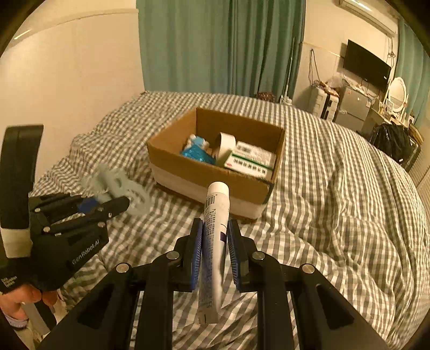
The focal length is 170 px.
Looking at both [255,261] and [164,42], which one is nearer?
[255,261]

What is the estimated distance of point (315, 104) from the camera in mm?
1425

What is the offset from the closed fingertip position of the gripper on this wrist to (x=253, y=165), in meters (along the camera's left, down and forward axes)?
(-0.061, -0.060, 0.129)

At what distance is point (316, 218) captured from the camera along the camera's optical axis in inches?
11.61

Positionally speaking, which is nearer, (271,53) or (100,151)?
(100,151)

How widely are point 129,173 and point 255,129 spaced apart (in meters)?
0.33

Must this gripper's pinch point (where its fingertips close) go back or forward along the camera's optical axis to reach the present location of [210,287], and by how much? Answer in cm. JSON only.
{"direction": "back", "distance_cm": 5.2}

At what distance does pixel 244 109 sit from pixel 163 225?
0.49m

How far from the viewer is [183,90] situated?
1185 mm

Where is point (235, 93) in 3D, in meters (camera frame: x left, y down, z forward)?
(-0.299, -1.258, 2.170)

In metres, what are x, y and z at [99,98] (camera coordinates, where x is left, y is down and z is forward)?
(0.466, -0.331, 0.489)

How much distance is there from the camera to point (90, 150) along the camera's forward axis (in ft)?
1.31

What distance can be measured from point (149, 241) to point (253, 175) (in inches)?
8.11

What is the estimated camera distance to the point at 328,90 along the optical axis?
1303mm

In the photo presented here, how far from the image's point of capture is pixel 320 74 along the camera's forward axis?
145.9 centimetres

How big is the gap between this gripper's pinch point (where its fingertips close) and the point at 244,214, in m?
0.16

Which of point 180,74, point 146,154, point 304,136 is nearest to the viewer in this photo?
point 146,154

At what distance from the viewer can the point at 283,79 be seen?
181.0 cm

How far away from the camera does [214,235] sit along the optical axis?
0.10 meters

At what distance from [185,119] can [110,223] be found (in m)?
0.27

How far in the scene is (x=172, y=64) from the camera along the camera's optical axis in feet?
3.10

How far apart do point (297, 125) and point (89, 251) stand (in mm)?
615

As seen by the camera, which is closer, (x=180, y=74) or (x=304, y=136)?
(x=304, y=136)

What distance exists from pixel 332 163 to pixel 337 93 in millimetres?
1666

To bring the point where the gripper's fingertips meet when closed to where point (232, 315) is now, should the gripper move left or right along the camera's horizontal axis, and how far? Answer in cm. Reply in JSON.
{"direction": "right", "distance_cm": 2.2}

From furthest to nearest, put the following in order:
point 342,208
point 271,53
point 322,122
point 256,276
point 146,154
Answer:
point 271,53
point 322,122
point 146,154
point 342,208
point 256,276

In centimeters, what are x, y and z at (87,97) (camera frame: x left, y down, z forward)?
(48.5, -31.4, 43.0)
